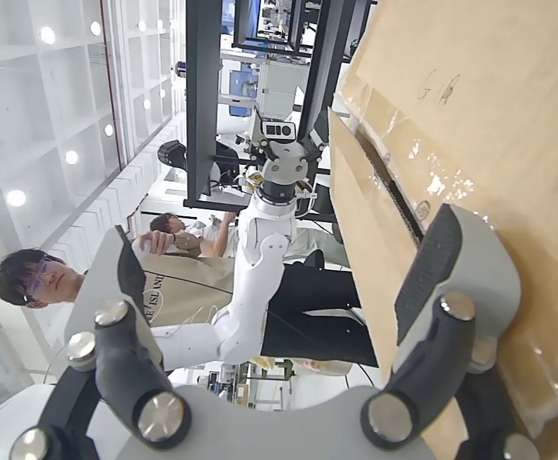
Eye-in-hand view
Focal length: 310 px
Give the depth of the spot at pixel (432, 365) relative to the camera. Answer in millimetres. 64 millimetres
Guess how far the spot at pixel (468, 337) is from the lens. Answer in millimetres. 65 millimetres
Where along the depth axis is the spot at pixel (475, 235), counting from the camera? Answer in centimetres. 7.6 centimetres
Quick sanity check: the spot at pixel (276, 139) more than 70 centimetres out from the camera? no
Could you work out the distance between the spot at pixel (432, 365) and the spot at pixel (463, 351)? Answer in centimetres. 0.7 centimetres
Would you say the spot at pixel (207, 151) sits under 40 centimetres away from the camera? no
